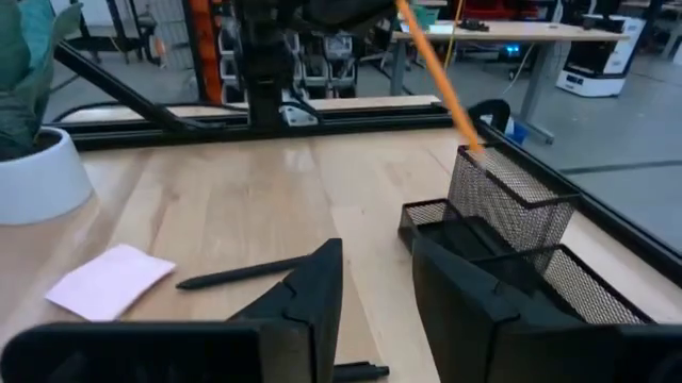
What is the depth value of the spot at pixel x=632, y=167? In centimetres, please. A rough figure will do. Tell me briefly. It's roughly 235 centimeters from the lens.
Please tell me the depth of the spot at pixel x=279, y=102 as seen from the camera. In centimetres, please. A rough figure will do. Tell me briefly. Around 55 centimeters.
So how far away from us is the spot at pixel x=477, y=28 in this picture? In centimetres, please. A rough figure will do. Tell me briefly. Approximately 225 centimeters.
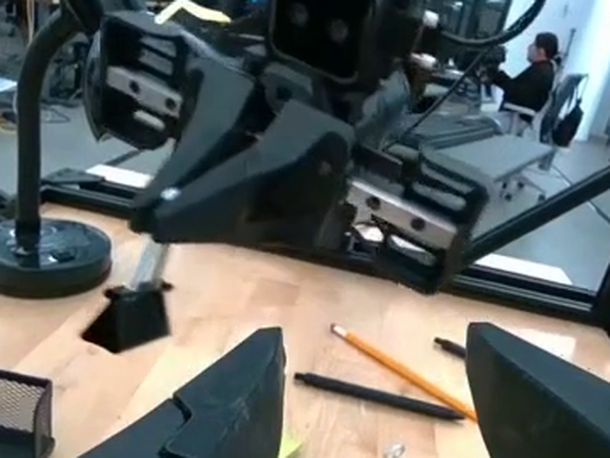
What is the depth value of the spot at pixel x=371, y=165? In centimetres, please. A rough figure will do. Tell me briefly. It's roughly 23 centimeters from the lens.
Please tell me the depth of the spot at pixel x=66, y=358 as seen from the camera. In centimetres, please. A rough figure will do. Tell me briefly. Around 44 centimeters.
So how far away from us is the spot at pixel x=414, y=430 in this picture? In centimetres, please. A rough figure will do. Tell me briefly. Approximately 43 centimeters.
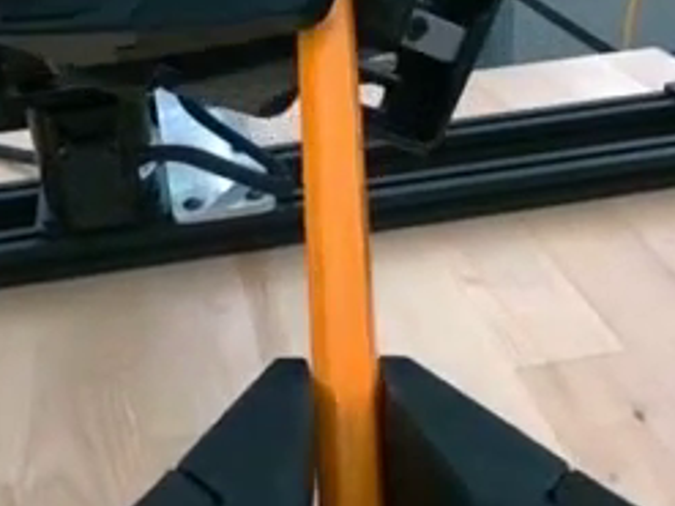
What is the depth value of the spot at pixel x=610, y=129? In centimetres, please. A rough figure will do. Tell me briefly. It's roughly 50 centimeters from the lens.
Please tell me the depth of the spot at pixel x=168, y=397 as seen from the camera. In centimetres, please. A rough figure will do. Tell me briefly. Around 34 centimeters.
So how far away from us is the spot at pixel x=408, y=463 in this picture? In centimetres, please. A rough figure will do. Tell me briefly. Approximately 9 centimeters.
